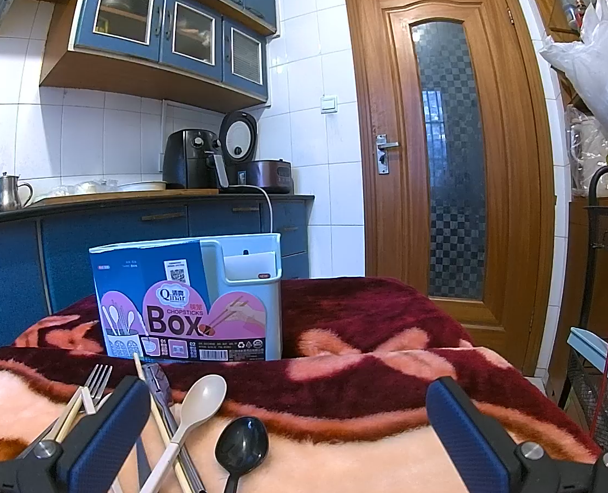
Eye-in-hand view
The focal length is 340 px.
the spot at pixel x=362, y=40 or the spot at pixel x=349, y=314 nearer to camera -> The spot at pixel x=349, y=314
Please estimate how far the spot at pixel x=349, y=314 lies from the spot at pixel x=519, y=414. -> 25.7 centimetres
Checking: how far is the spot at pixel x=527, y=160 from my camera right now? -> 114.5 centimetres
Could you estimate how far the spot at pixel x=519, y=414 is from the camera? -> 16.9 centimetres
Along the viewing direction, how far away is the spot at pixel x=307, y=455? -> 15.9 centimetres
